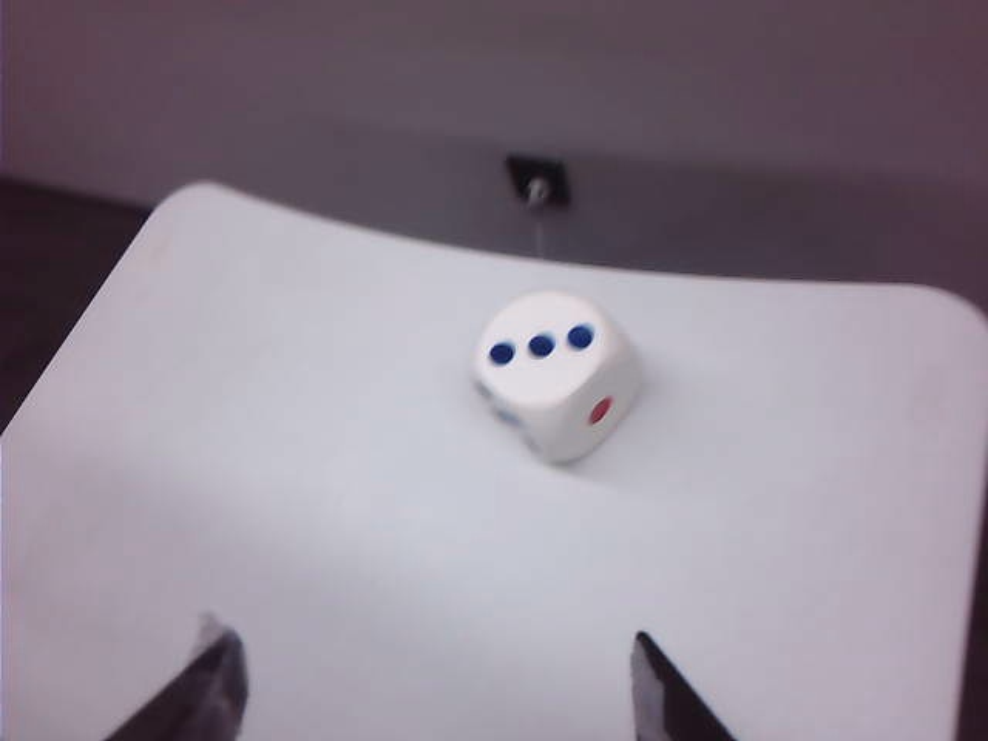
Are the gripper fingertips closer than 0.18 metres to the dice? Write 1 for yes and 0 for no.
0
